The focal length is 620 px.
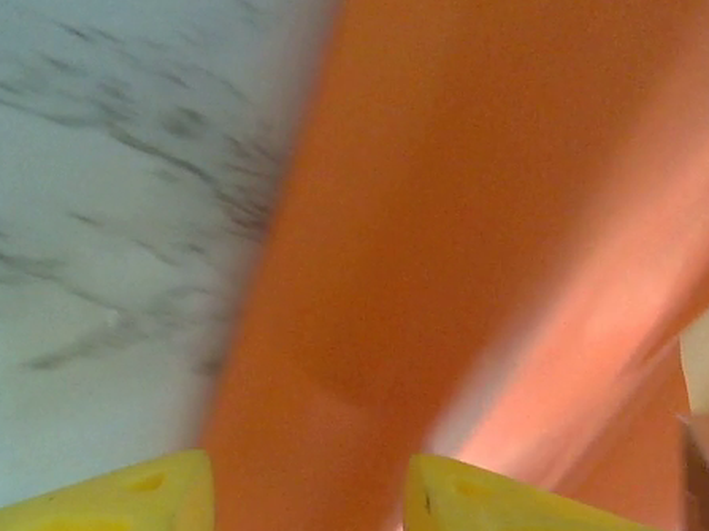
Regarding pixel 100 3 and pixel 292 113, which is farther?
pixel 292 113

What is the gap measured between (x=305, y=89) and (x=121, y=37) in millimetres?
29

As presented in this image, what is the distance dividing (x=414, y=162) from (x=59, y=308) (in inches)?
2.28

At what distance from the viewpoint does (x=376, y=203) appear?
102mm

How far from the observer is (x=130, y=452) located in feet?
0.34

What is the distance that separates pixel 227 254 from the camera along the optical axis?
9.8cm

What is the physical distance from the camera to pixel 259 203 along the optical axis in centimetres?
9.8

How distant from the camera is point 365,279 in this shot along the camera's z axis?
0.11 meters

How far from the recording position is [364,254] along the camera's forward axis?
0.10 metres

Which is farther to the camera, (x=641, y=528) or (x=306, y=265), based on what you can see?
(x=306, y=265)

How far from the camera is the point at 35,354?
0.276ft

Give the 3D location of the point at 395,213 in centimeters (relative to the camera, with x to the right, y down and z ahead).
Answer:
(0.7, -0.9, 10.3)

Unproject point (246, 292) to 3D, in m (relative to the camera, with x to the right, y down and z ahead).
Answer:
(-0.018, 0.005, 0.105)

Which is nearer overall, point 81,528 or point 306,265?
point 81,528

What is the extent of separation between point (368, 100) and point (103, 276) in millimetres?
47

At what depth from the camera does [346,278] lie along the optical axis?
10.6 centimetres
